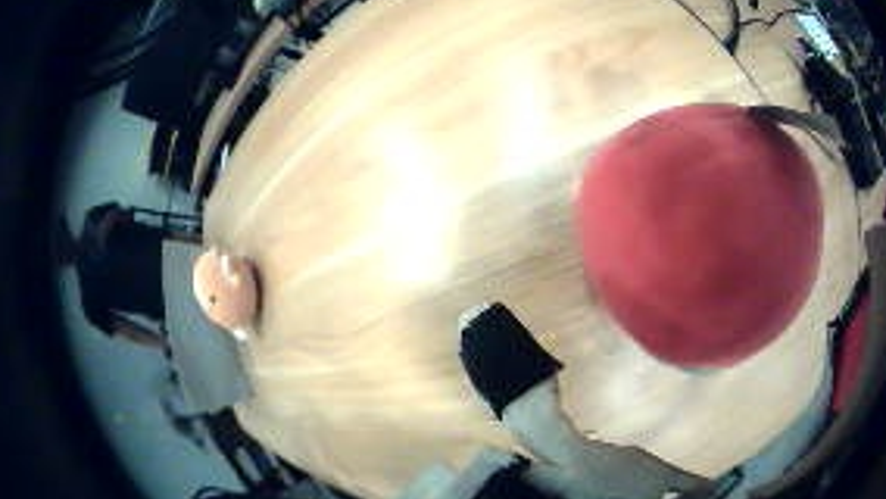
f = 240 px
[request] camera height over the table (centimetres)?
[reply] 15.5 centimetres.
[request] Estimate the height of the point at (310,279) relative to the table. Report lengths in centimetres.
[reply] 0.0 centimetres.
